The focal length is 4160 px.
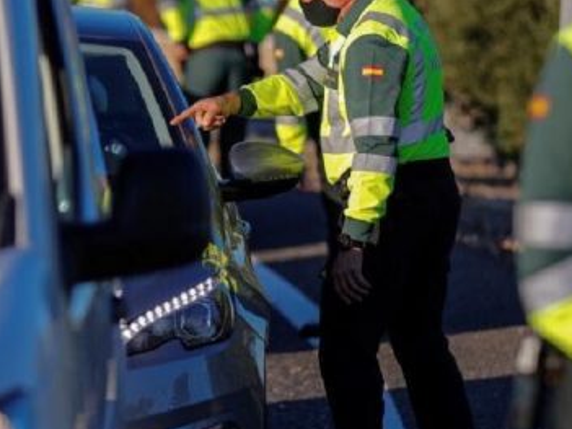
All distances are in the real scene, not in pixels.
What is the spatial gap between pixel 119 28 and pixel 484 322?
6140 mm

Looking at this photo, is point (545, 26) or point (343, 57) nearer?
point (343, 57)

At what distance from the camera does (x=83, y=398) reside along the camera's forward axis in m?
7.71

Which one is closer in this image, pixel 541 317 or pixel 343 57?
pixel 541 317

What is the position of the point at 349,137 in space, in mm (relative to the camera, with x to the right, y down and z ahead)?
(202, -243, 13187)

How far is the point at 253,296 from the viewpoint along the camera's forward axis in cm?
1284

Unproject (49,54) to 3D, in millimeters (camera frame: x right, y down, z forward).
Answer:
(-505, -341, 8887)

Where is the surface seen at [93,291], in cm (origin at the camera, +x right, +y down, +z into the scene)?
(-38, 15, 825)

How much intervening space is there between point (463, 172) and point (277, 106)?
2126 cm

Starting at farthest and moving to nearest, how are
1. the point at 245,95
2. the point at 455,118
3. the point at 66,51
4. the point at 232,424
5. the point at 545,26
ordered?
the point at 455,118 → the point at 545,26 → the point at 245,95 → the point at 232,424 → the point at 66,51

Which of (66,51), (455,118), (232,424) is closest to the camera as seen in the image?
(66,51)

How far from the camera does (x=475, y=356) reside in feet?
61.3

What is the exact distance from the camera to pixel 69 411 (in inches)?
286

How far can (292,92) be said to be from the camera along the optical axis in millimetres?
14799

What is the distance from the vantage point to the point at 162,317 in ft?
38.2

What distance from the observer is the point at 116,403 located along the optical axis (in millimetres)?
8966

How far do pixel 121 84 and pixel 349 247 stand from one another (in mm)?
1897

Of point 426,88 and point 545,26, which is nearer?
point 426,88

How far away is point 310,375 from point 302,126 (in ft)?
24.7

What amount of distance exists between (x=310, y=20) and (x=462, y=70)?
66.6 ft

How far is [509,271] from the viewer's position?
2356 centimetres

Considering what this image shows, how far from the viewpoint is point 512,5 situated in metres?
33.2

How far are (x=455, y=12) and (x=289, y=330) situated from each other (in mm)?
14897
